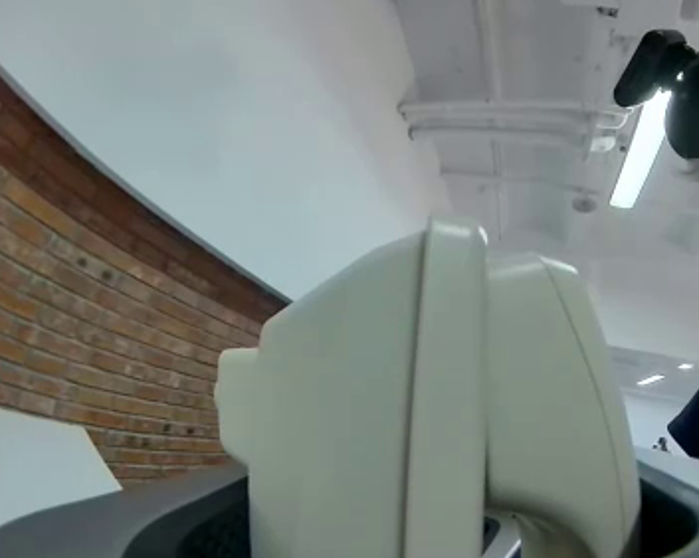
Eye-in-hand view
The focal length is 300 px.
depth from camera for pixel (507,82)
1.626 meters.
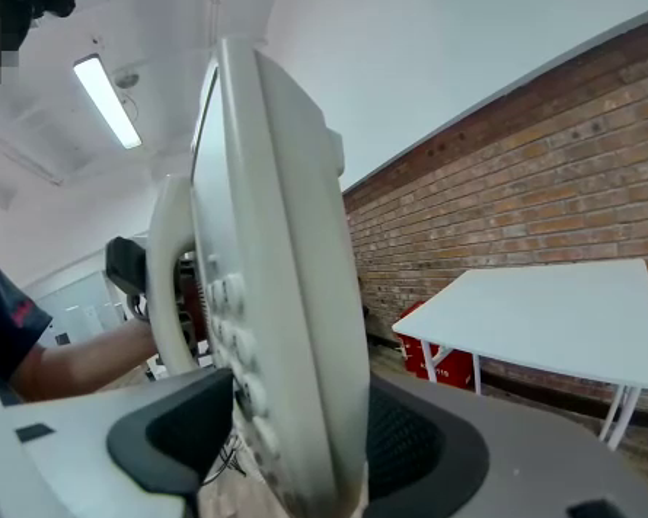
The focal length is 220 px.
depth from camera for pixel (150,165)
2.448 meters.
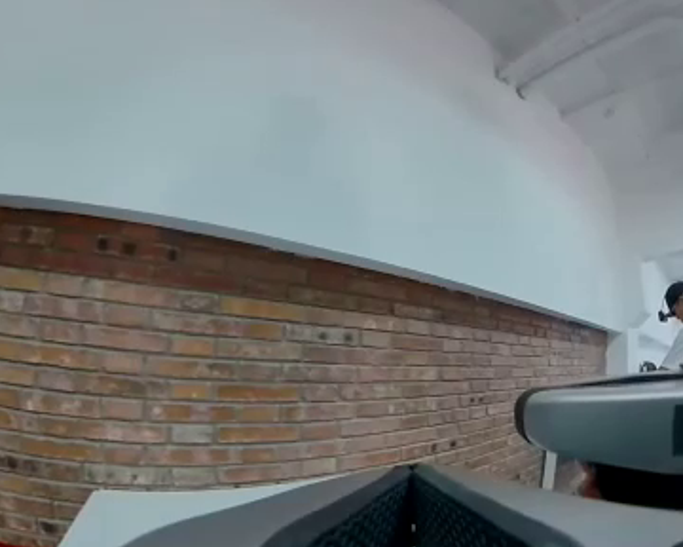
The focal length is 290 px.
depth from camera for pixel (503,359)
1.178 meters.
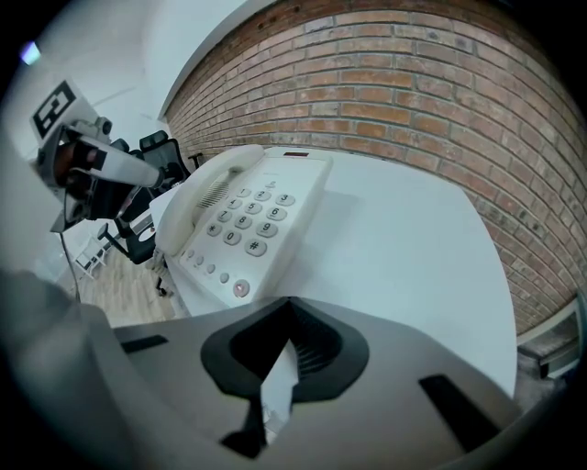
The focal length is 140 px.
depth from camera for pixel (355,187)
0.276 meters.
